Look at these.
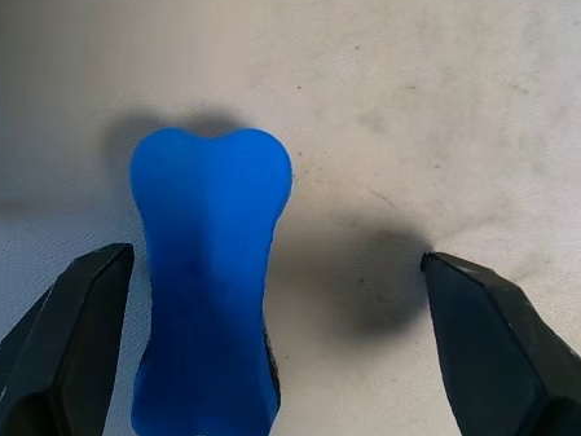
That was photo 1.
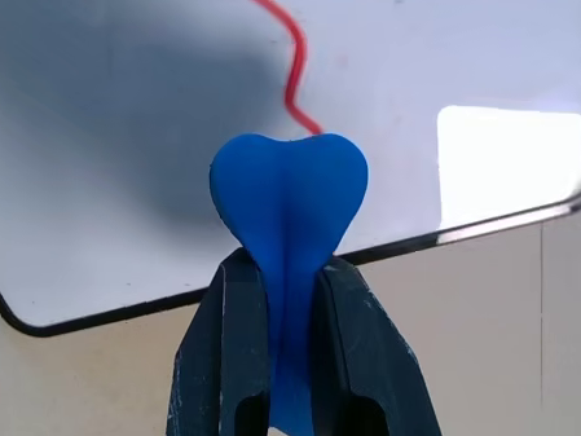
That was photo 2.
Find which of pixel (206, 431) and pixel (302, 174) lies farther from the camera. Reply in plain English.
Of the pair pixel (206, 431) and pixel (302, 174), the one farther out is pixel (302, 174).
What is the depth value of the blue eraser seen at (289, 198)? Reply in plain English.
Seen from the camera, the blue eraser seen at (289, 198) lies at a depth of 4.1 inches.
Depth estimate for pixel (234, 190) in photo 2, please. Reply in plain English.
Pixel (234, 190) in photo 2 sits 4.1 inches from the camera.
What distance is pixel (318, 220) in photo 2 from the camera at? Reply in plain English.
From the lens, pixel (318, 220) in photo 2 is about 4.2 inches away.
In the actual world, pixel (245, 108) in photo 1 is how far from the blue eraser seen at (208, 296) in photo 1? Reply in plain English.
The real-world distance between pixel (245, 108) in photo 1 and the blue eraser seen at (208, 296) in photo 1 is approximately 1.9 inches.
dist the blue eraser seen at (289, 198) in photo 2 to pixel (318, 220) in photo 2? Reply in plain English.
Straight-line distance, the blue eraser seen at (289, 198) in photo 2 to pixel (318, 220) in photo 2: 0.3 inches.
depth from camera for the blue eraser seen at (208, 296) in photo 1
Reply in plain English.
The depth of the blue eraser seen at (208, 296) in photo 1 is 4.4 inches.
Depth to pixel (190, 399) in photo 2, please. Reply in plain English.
Relative to the camera, pixel (190, 399) in photo 2 sits at a depth of 3.1 inches.
